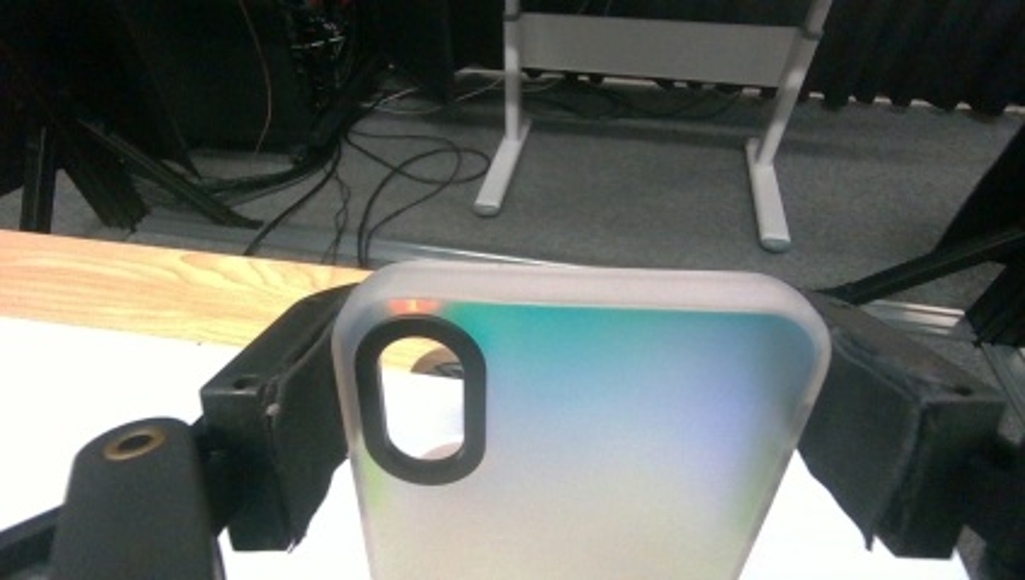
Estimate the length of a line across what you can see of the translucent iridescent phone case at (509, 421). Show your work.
True size: about 6.5 cm
Opposite edges: (346, 421), (803, 421)
Size in the image = 803 - 346 = 457 px
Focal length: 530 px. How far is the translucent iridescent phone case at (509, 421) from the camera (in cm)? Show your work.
Depth = focal length * true size / size in the image = 530 * 6.5 / 457 = 7.5 cm
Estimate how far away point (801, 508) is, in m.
0.241
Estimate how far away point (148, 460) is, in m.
0.059
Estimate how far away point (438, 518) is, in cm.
8.1
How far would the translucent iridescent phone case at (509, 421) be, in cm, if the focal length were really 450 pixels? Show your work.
Depth = focal length * true size / size in the image = 450 * 6.5 / 457 = 6.4 cm
